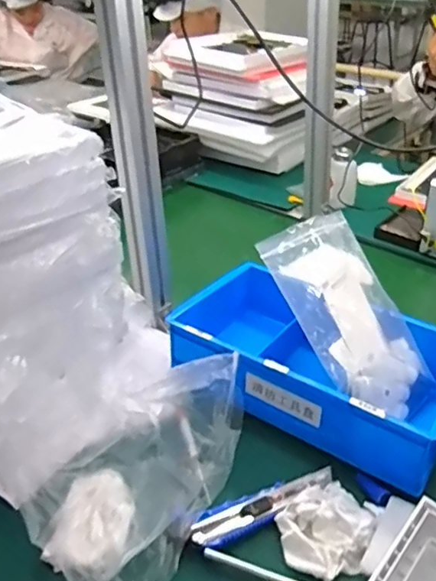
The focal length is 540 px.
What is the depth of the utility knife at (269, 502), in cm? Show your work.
Edge pixels: (190, 540), (330, 481)
Real size across the view ≈ 15.7 cm
Size in the image = sqrt((330 - 190)^2 + (540 - 481)^2) = 152 px
Distance = focal length * real size / size in the image = 540 * 15.7 / 152 = 55.8 cm
